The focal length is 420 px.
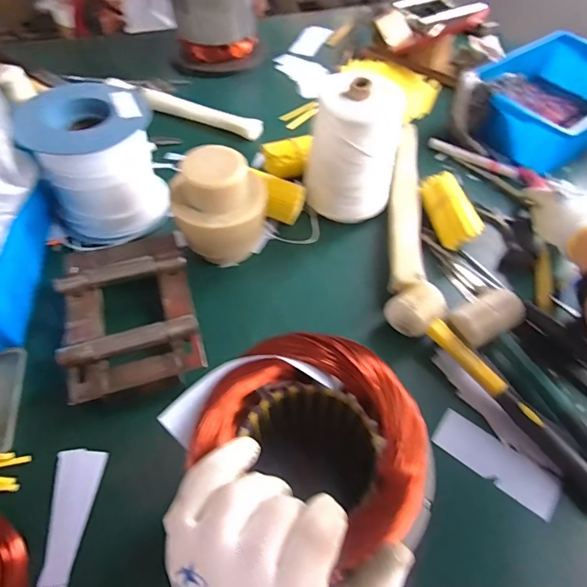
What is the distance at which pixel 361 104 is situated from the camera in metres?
0.491

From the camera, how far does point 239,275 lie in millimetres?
548

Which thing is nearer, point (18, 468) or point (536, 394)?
point (18, 468)

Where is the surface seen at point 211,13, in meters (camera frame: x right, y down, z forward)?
(-0.152, -0.516, 0.798)

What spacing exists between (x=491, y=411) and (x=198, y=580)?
13.96 inches

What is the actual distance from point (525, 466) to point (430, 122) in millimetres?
552

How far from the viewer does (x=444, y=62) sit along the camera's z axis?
0.853 meters

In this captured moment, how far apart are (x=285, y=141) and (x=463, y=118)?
0.297 m

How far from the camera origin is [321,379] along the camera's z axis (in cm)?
26.2

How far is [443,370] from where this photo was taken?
468 mm

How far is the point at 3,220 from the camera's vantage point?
448 mm

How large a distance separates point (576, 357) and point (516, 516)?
0.197 metres

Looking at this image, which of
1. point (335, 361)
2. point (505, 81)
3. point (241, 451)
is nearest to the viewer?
point (241, 451)

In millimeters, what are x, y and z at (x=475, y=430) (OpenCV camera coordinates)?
(190, 143, 429)

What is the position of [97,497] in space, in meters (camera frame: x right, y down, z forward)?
(-0.181, 0.189, 0.385)

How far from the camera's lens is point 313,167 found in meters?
0.565

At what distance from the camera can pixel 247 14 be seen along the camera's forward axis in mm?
823

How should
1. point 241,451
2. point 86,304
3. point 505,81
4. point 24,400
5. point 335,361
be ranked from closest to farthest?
point 241,451
point 335,361
point 24,400
point 86,304
point 505,81

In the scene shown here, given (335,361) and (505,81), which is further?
(505,81)

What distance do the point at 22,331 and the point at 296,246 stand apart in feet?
1.127

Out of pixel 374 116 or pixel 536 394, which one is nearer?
pixel 536 394

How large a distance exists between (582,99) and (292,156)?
618mm

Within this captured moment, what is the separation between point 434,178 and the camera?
0.616 metres
